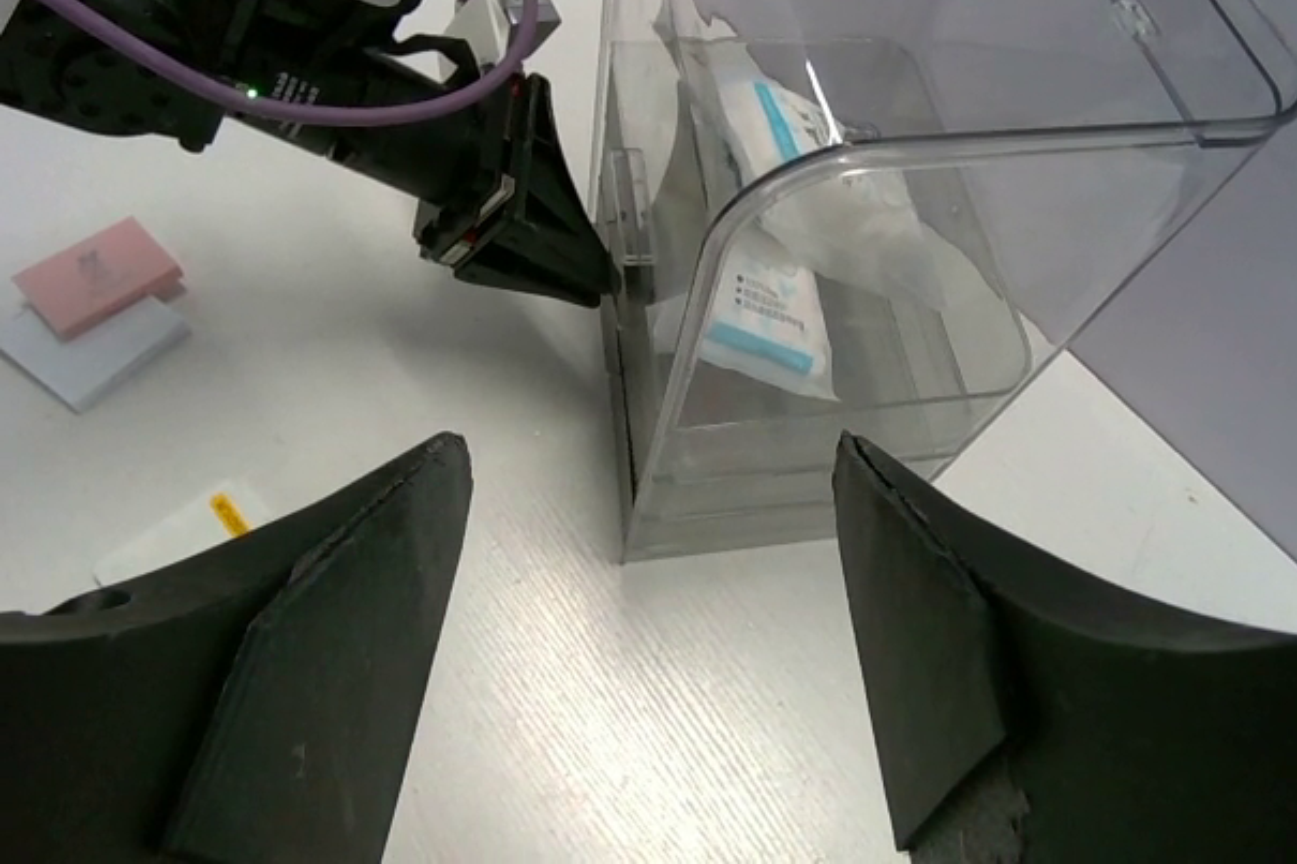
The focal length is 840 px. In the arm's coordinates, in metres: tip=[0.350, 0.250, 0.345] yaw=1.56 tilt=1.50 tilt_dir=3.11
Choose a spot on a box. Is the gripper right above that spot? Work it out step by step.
Box: at (927, 80)
Where the gripper would land: (568, 766)
Error right in the image ~ 0.163 m
Error up in the image ~ 0.326 m
Image right, in the arm's axes = (cos(yaw), sin(yaw)) = (cos(1.56), sin(1.56)) = (0.011, 1.000)
Image up, in the arm's axes = (-sin(yaw), cos(yaw)) = (-1.000, 0.011)
Move = error right * image right + error up * image up = 0.163 * (0.011, 1.000) + 0.326 * (-1.000, 0.011) = (-0.324, 0.167) m
Target = tip + move = (0.350, 0.250) + (-0.324, 0.167) = (0.026, 0.417) m
Length of the move = sqrt((-0.324)**2 + 0.167**2) = 0.365 m
Lined up (within 0.02 m)? 0.365 >= 0.02, so no
